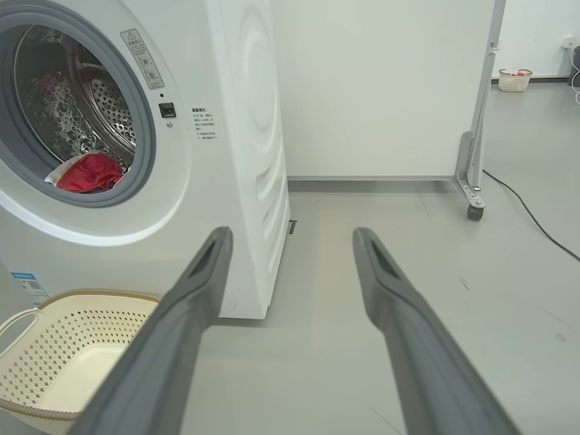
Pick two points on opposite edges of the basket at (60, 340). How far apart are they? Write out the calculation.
True span ≈ 24.1 cm
Opposite edges: (10, 412), (96, 289)
Span in pixels = √((96 − 10)² + (412 − 289)²) = 150 px
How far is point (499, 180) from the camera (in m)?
1.20
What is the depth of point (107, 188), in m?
0.61
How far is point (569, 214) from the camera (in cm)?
96.5
